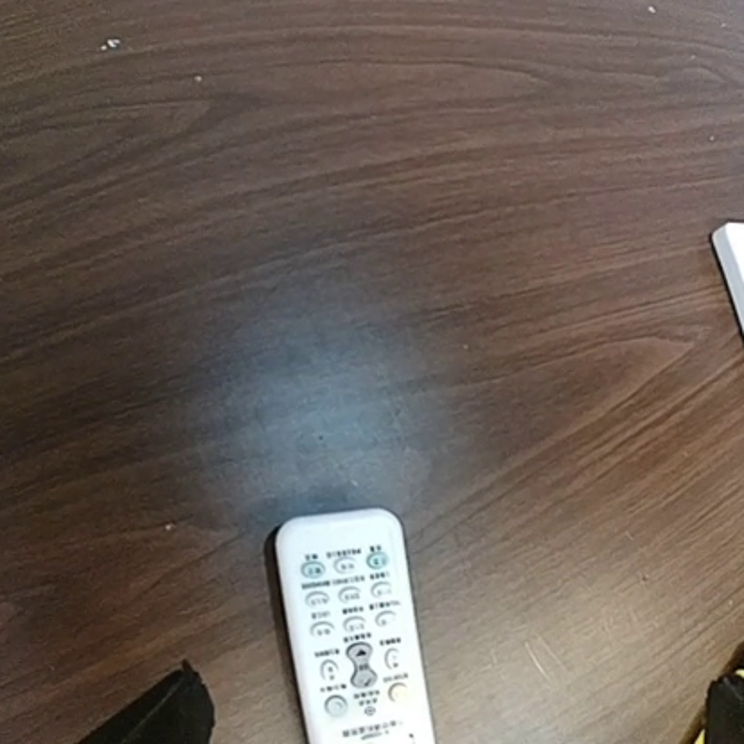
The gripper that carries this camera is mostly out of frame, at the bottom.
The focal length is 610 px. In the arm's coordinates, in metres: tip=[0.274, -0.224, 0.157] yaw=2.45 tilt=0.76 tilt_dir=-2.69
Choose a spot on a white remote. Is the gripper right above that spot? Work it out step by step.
White remote: at (345, 577)
Where the gripper would land: (326, 629)
Gap right in the image ≈ 0.006 m
Gap up in the image ≈ 0.019 m
Image right, in the arm's axes = (cos(yaw), sin(yaw)) = (cos(2.45), sin(2.45)) = (-0.770, 0.638)
Image up, in the arm's axes = (-sin(yaw), cos(yaw)) = (-0.638, -0.770)
Move = gap right × image right + gap up × image up = 0.006 × (-0.770, 0.638) + 0.019 × (-0.638, -0.770) = (-0.017, -0.011) m
Goal = tip + move = (0.274, -0.224) + (-0.017, -0.011) = (0.257, -0.235) m
Length of the move = √((-0.017)² + (-0.011)²) = 0.02025 m
Lined up (within 0.02 m)? 0.02025 ≥ 0.02, so no
